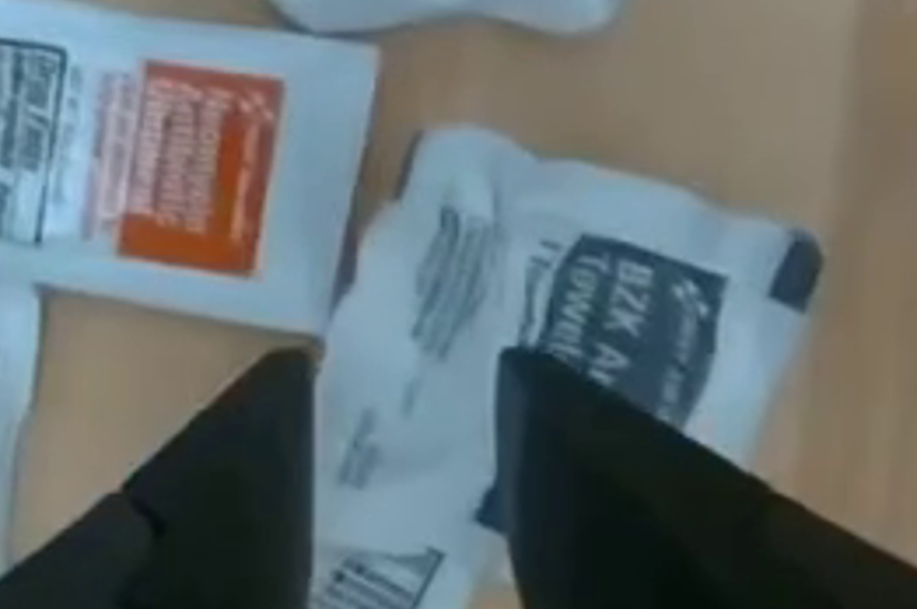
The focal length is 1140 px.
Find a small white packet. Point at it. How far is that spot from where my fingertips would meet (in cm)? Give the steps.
Where the fingertips would meet: at (413, 408), depth ≈ 11.0 cm
Small white packet: at (47, 141), depth ≈ 11.6 cm
Forward = object depth - fingertip depth = 11.6 - 11.0 = 0.6 cm
Right of the fingertips ≈ -3.7 cm
Down from the fingertips ≈ -2.6 cm
Distance = sqrt(forward^2 + right^2 + down^2) = sqrt(0.6^2 + (-3.7)^2 + (-2.6)^2) = 4.6 cm
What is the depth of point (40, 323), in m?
0.120
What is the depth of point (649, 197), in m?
0.126
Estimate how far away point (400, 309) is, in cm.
12.4
